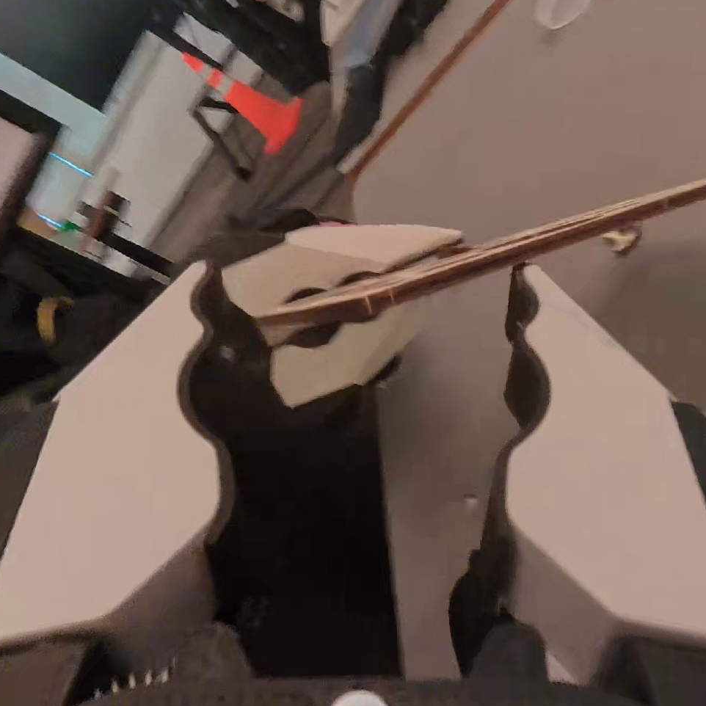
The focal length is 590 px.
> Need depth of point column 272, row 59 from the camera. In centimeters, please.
Approx. 207.2 centimeters.
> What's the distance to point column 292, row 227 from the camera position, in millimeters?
Approx. 301 millimeters.
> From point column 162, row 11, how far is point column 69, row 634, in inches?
Approx. 155.8 inches.
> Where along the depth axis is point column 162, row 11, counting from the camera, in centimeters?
Approx. 330.7 centimeters.
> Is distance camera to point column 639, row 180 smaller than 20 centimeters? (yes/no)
No.
